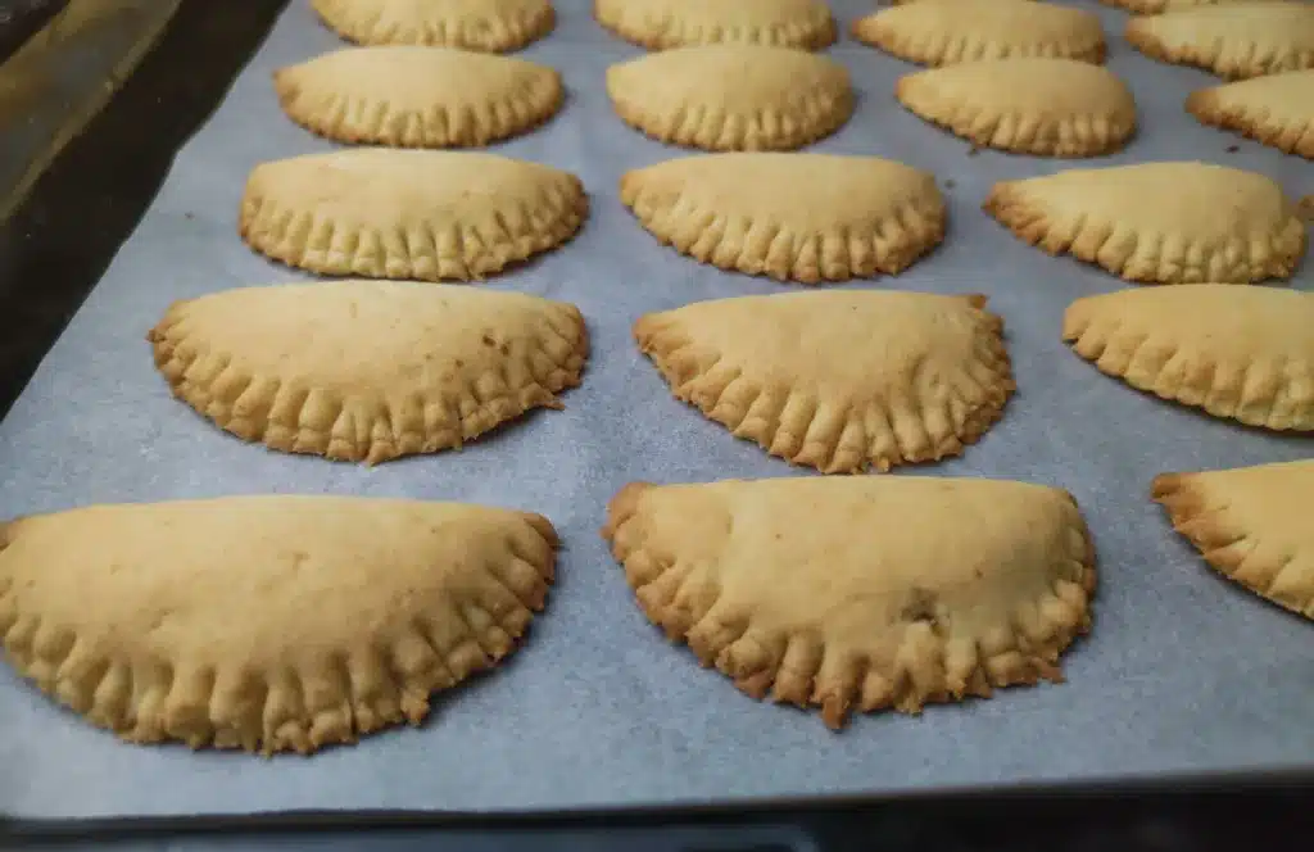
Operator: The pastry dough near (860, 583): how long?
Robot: 11.0 cm
